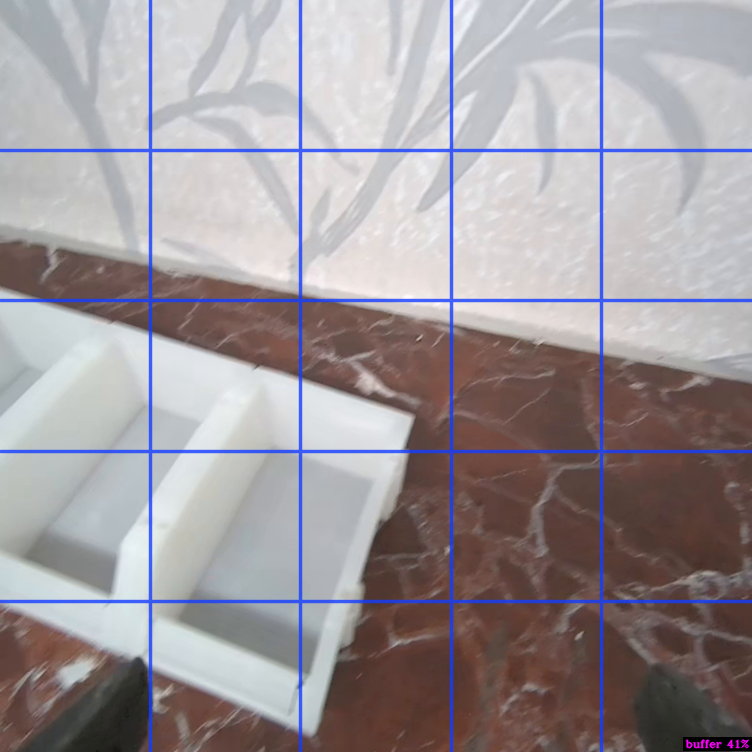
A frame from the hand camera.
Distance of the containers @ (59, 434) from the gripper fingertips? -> 13.2 in
